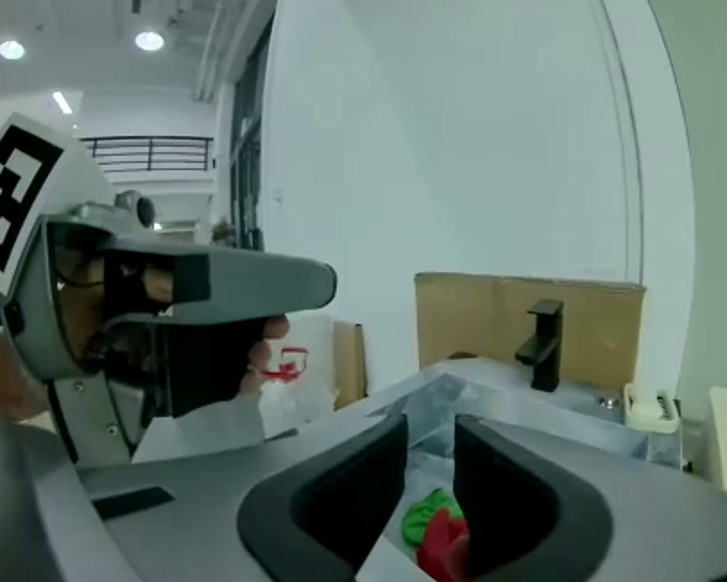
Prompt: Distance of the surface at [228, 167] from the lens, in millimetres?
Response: 4704mm

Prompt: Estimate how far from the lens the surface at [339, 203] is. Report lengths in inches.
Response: 46.3in

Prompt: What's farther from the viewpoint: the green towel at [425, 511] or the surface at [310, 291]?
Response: the green towel at [425, 511]

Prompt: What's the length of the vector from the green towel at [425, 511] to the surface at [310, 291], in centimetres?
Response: 40.7cm

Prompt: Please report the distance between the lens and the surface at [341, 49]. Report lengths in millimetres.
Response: 1080mm

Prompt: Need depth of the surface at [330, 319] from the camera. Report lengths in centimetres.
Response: 128.9cm

